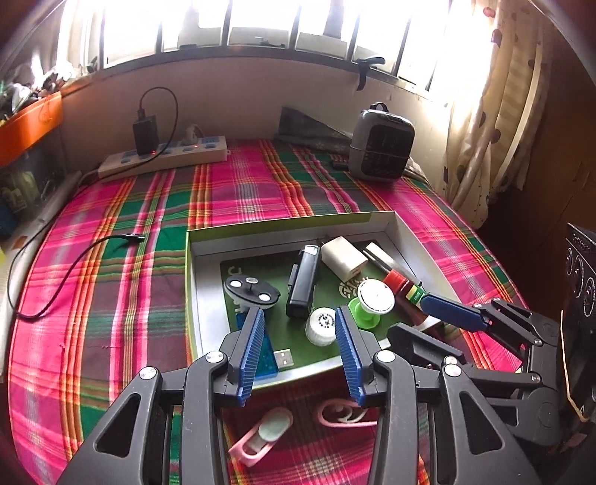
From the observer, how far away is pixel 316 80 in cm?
39.7

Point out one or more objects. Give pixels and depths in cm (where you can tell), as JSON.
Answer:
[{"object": "grey heater", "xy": [382, 149], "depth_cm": 34.9}, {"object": "black oval disc", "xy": [251, 289], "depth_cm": 18.2}, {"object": "white charger", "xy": [345, 259], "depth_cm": 21.9}, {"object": "loose cable", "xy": [75, 261]}, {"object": "power strip", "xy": [164, 157], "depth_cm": 32.4}, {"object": "white cap", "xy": [322, 327], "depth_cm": 17.0}]

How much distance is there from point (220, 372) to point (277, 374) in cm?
9.5

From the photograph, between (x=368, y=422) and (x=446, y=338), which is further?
(x=446, y=338)

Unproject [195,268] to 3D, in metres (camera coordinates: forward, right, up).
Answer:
(0.210, -0.101, -0.014)

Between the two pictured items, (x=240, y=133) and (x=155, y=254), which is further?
(x=240, y=133)

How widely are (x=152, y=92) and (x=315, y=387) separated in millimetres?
543

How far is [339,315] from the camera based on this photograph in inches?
4.31

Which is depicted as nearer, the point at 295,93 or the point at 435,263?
the point at 435,263

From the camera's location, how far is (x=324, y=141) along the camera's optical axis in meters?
0.460

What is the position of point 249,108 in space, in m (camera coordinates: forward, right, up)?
(0.408, -0.101, 0.306)

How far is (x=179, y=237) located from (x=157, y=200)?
9.9cm

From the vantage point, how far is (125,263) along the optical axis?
0.652 feet

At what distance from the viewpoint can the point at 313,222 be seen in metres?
0.240

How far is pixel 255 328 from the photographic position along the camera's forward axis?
100mm

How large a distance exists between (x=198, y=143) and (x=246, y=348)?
40.3 centimetres

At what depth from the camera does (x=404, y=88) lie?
446 mm

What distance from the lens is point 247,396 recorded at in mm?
71
